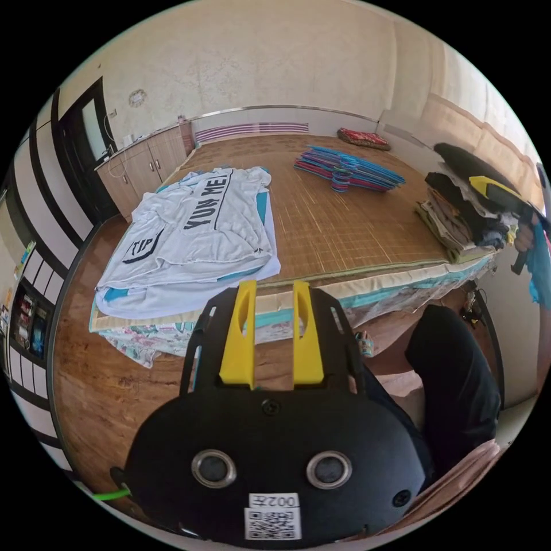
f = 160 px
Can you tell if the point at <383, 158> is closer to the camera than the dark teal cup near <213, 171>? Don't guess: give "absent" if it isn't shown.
absent
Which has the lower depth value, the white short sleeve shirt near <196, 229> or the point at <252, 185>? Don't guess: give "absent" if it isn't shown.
white short sleeve shirt near <196, 229>
